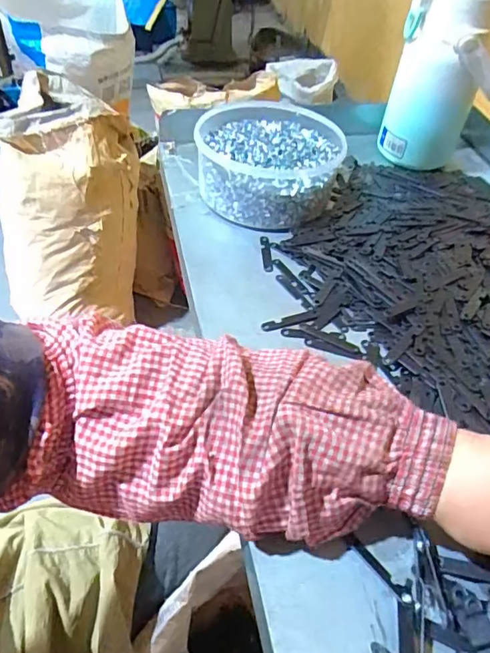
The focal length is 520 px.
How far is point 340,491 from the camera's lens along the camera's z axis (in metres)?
0.277

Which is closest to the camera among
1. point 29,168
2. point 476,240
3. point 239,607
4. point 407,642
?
point 407,642

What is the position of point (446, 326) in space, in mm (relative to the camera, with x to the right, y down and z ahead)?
(163, 0, 419)

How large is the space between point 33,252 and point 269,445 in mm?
1100

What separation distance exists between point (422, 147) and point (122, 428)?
51.2cm

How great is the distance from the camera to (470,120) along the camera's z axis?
0.717 metres

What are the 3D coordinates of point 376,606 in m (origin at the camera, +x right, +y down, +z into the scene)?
(0.072, 0.153, 0.283)

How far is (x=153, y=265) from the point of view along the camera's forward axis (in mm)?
1585

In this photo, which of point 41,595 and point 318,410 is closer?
point 318,410

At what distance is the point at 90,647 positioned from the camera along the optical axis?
46.5cm

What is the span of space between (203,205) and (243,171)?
0.071m

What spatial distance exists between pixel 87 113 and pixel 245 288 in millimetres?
851

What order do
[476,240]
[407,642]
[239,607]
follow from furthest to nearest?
[239,607] > [476,240] > [407,642]

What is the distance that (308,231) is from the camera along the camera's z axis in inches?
19.97

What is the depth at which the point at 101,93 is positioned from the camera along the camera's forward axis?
4.921ft

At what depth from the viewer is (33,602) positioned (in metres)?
0.444

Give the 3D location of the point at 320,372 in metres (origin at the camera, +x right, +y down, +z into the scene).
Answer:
(0.042, 0.026, 0.288)

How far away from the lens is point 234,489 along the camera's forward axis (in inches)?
10.88

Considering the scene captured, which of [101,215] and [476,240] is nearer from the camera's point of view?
[476,240]

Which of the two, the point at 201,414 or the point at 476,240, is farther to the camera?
the point at 476,240

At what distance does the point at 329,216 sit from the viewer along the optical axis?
52.2 centimetres

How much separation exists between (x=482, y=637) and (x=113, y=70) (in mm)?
1499

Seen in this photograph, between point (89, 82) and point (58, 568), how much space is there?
1377 mm
